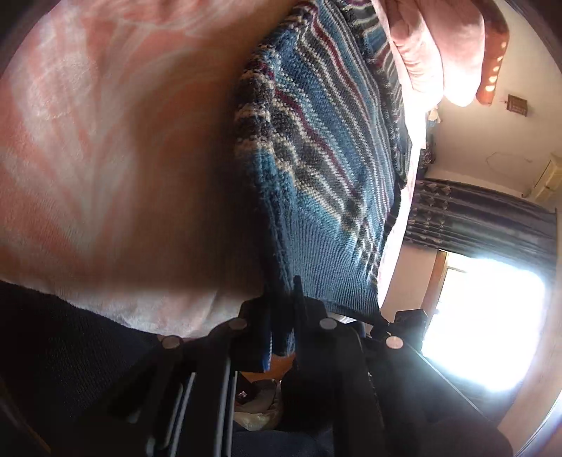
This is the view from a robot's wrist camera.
**Say the depth of the spot at pixel (408, 253).**
Approximately 2.35 metres.

**Which object lies further away from the lens, the spot at pixel (412, 243) or the spot at pixel (225, 53)?**
The spot at pixel (412, 243) sits farther back.

**From the camera's point of view, is the spot at pixel (383, 175) more than 0.2 metres away?**
Yes.

